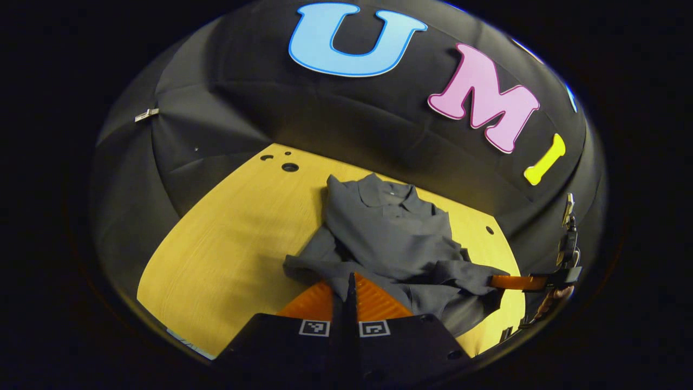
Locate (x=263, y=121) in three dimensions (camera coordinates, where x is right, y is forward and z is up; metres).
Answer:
(-0.286, 0.497, 0.305)

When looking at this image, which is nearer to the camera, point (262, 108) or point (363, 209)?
point (363, 209)

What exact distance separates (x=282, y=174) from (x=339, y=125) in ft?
0.786

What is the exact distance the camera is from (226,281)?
0.697 feet

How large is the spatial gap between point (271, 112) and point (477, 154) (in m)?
0.681

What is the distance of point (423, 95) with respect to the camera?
1.104ft

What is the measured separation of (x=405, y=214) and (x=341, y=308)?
1.465 ft

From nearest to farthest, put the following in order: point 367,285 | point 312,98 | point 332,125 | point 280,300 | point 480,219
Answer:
1. point 367,285
2. point 280,300
3. point 312,98
4. point 332,125
5. point 480,219

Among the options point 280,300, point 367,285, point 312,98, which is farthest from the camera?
point 312,98

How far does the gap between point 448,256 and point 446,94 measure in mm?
456

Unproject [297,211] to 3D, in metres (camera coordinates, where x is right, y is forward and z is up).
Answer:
(-0.115, 0.396, -0.035)

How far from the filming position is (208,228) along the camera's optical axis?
28.0 centimetres

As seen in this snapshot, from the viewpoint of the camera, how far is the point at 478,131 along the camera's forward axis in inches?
14.05

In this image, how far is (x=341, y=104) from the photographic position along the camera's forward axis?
1.348 feet

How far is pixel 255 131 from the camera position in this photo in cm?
54.4

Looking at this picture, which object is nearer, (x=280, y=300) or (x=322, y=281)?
(x=322, y=281)

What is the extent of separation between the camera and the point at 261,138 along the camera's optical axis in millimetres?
578

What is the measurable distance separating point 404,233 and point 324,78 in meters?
0.482

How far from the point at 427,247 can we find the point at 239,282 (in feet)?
1.277

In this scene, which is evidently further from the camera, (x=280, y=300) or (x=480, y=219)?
(x=480, y=219)

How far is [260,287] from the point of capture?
23.0 cm

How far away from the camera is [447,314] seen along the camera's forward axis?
20.0 cm

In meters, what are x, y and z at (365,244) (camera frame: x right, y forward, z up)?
(0.036, 0.313, -0.098)
